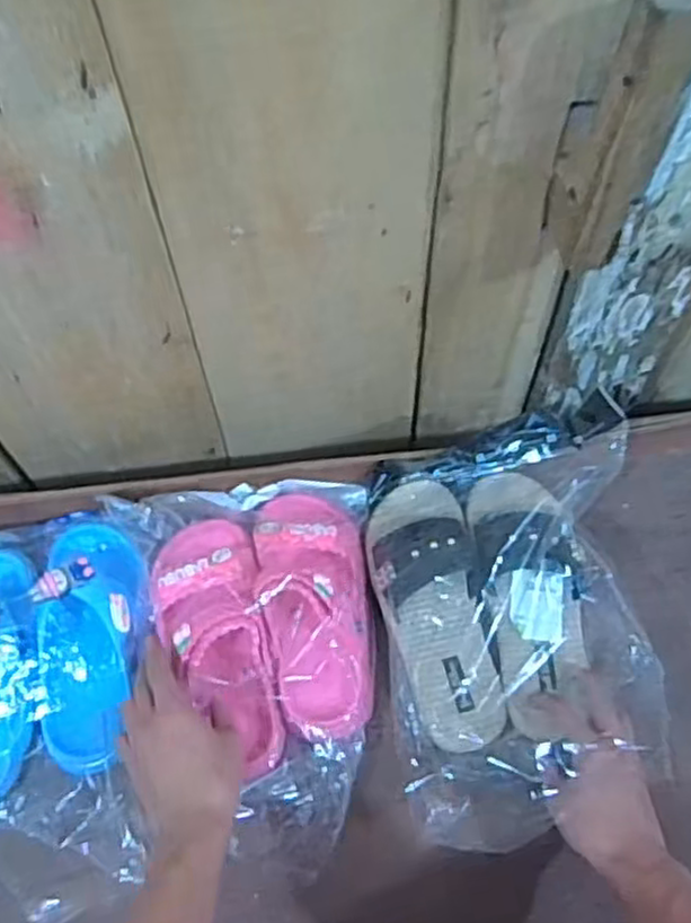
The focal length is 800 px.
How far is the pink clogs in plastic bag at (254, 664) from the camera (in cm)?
65.3
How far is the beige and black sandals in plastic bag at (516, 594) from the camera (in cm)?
66.7
